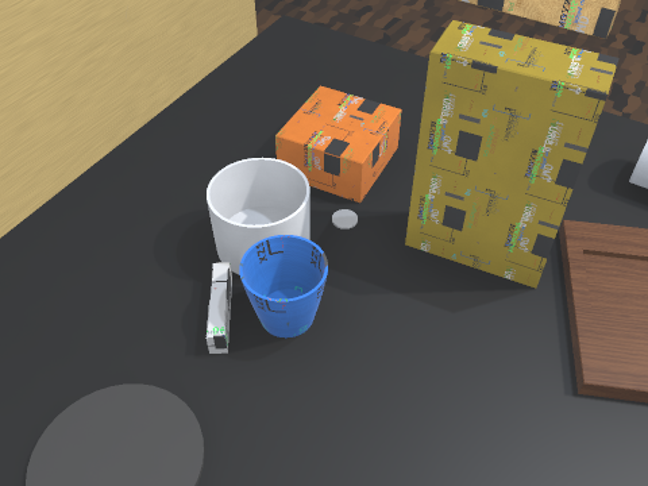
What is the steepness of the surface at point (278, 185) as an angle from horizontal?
89°
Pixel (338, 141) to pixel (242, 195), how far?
0.084 metres
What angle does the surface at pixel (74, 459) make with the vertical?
90°
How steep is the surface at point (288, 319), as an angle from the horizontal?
79°
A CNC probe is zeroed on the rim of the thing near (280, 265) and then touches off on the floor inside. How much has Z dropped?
0.043 metres
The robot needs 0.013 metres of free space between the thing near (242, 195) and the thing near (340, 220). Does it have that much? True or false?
true
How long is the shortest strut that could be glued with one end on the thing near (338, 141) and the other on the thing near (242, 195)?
0.035 metres
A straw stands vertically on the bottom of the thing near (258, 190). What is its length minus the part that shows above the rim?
0.045 metres
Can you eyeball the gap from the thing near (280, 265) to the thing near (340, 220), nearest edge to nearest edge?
0.069 metres
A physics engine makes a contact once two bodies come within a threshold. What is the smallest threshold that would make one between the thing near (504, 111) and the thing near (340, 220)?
0.041 metres
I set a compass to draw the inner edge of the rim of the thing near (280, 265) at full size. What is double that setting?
0.050 metres
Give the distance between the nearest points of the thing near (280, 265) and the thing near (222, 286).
0.016 metres
